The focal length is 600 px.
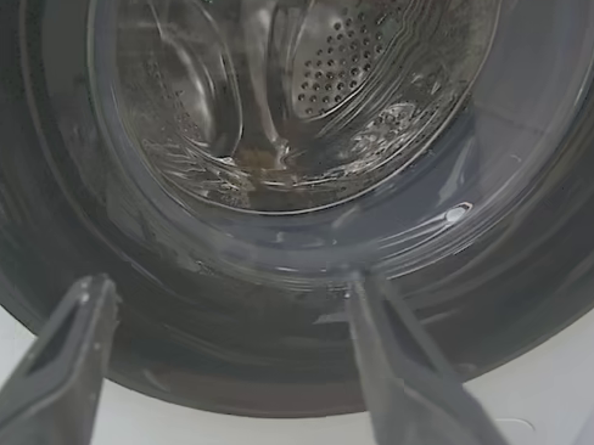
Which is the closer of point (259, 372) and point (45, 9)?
point (45, 9)

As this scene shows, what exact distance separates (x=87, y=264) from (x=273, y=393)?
0.568ft

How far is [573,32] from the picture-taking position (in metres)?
0.390

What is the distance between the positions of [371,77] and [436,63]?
0.152ft

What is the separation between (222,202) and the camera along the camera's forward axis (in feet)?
1.390

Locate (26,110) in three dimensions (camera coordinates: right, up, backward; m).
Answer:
(-0.143, 0.060, -0.305)

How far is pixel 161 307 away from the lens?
38.7 centimetres

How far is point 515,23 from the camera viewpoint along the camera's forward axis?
16.11 inches

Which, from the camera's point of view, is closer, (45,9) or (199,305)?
(45,9)

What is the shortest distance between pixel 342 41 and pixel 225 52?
7.9cm

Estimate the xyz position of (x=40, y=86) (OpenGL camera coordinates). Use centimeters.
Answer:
(-13.5, 7.2, -30.6)

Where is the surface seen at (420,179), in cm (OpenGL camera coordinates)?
(9.3, 3.2, -46.6)

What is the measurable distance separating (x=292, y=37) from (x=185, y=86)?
0.252ft

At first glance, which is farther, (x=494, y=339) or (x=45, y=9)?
(x=494, y=339)

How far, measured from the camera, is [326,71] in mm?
413

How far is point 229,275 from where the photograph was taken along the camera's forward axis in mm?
406

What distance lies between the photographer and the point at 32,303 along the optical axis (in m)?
0.347

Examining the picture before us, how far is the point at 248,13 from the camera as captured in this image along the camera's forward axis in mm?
376

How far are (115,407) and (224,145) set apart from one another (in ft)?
0.736

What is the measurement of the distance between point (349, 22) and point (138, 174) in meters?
0.170

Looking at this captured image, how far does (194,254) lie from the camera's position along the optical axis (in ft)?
1.296
